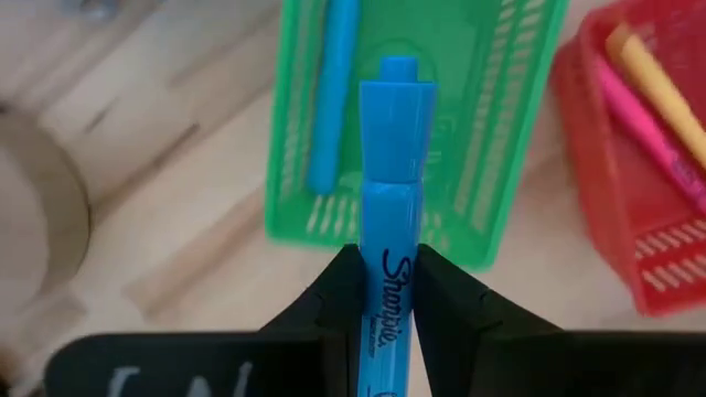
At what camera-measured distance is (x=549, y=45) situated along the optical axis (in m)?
0.146

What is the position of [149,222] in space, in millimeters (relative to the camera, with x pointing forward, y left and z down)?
(234, 136, 14)

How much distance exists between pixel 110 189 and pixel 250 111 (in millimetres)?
107

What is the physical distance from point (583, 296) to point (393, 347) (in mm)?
207

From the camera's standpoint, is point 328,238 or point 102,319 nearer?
point 328,238

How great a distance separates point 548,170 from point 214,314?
243 millimetres

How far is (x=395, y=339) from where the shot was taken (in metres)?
0.095

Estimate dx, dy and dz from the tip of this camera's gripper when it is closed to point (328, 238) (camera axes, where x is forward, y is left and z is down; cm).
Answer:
(6.7, 2.4, -0.1)

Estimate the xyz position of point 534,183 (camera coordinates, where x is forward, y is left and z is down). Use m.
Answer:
(0.221, -0.111, -0.011)

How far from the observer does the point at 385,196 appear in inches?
3.41

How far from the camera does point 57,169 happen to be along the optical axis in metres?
0.214

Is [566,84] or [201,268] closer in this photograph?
[566,84]

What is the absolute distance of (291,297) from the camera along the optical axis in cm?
24.7

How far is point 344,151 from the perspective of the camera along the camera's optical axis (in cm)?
21.5

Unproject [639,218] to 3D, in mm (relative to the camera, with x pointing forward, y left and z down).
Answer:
(223, -179, 11)

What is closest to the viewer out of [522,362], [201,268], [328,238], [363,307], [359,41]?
[522,362]

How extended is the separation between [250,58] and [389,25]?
0.266 ft

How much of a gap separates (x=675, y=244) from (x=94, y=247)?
0.367m

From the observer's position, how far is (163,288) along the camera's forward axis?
0.247 meters

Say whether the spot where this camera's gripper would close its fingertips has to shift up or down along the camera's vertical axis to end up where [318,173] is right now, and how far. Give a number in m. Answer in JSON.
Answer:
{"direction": "up", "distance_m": 0.035}

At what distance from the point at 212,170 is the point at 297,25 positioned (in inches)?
4.32

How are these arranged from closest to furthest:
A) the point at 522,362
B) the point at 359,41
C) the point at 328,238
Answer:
the point at 522,362 → the point at 328,238 → the point at 359,41

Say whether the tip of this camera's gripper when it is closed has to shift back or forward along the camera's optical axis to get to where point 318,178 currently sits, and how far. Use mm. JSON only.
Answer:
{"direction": "forward", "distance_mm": 95}

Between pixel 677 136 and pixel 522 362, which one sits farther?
pixel 677 136

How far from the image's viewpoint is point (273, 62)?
205 mm

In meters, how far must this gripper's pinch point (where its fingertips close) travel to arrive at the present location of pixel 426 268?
0.024

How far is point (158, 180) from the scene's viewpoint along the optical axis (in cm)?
22.6
